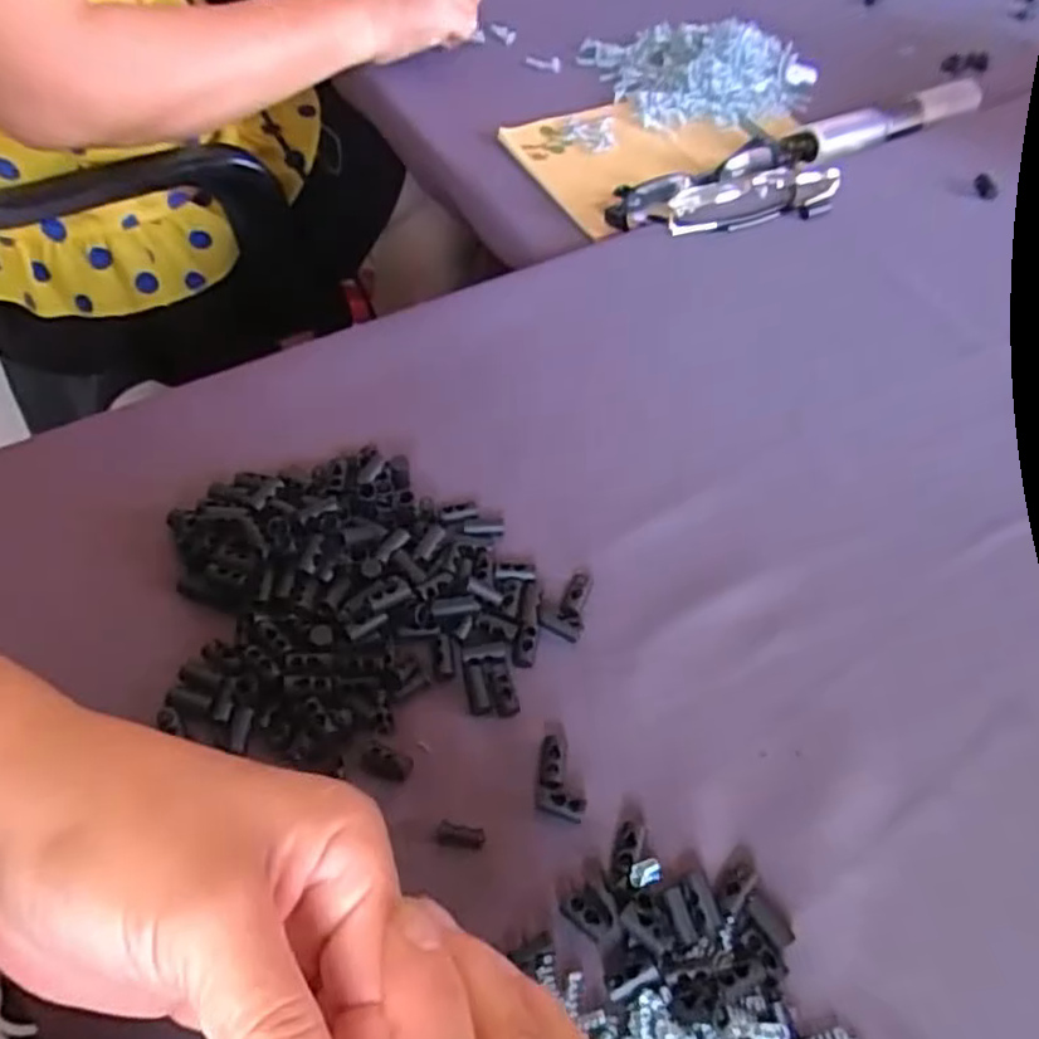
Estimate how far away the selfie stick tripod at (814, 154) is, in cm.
56.0
